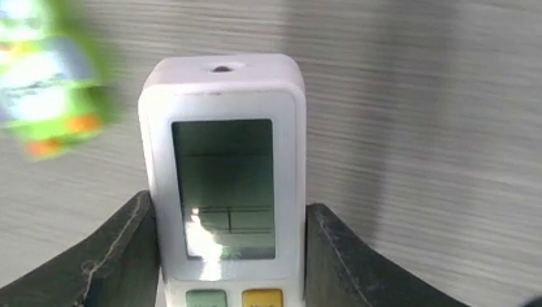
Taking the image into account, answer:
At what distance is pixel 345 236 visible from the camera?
4.44 inches

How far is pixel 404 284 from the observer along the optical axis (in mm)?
89

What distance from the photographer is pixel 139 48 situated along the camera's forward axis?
0.22 metres

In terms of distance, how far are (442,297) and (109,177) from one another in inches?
7.39

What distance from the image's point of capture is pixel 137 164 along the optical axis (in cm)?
23.6

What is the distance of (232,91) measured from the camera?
0.372 ft

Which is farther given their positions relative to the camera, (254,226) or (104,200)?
(104,200)

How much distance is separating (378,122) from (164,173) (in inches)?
3.64

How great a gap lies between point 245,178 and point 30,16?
0.14 meters

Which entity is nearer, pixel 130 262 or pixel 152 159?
pixel 130 262

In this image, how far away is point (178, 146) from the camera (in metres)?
0.12

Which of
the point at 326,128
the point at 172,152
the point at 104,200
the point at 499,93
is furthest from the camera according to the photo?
the point at 104,200

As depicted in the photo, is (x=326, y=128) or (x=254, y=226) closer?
(x=254, y=226)

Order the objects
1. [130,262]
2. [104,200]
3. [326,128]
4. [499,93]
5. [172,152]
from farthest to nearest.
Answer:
1. [104,200]
2. [326,128]
3. [499,93]
4. [172,152]
5. [130,262]

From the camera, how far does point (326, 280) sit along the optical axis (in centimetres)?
9.3

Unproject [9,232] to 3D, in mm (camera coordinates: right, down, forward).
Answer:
(-134, 40, 282)

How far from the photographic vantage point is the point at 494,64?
0.17 meters

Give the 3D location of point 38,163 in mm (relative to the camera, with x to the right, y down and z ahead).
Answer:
(-110, 5, 259)

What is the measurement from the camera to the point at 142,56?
218 millimetres

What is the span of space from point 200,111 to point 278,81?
0.02m

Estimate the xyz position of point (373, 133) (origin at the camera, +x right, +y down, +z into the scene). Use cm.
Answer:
(3.4, -0.7, 19.2)

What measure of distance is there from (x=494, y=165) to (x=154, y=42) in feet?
0.42
